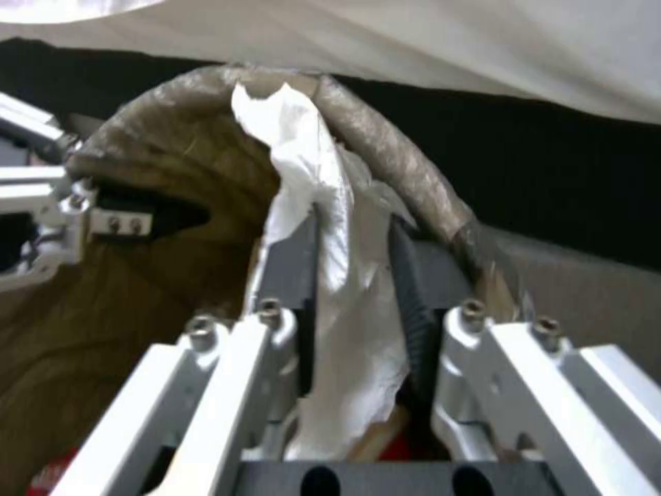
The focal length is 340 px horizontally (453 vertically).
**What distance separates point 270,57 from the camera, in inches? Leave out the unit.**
13.3

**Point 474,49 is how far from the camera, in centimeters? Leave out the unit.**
26.5

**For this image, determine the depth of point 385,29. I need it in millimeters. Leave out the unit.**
283

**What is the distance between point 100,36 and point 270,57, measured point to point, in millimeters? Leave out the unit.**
246

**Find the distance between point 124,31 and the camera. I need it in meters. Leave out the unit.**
0.385

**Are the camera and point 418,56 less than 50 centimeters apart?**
yes

